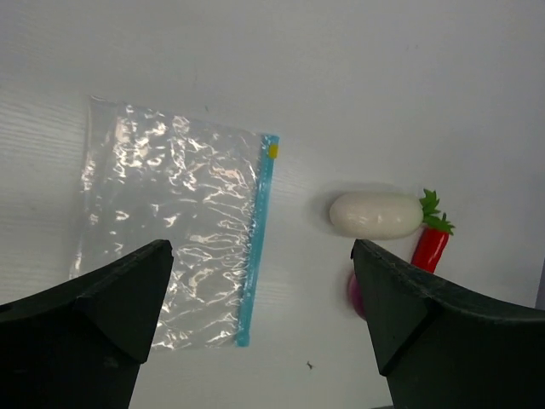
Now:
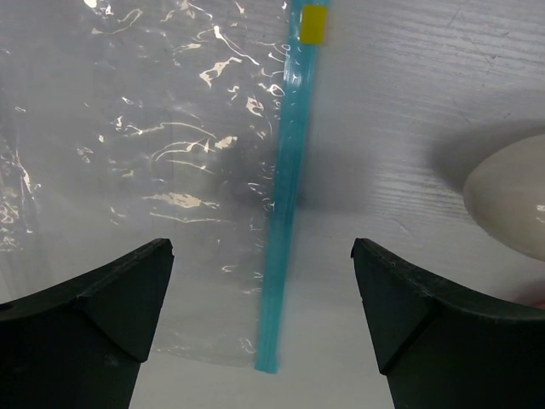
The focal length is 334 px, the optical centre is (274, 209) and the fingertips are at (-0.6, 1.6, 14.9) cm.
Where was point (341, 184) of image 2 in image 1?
[277, 220]
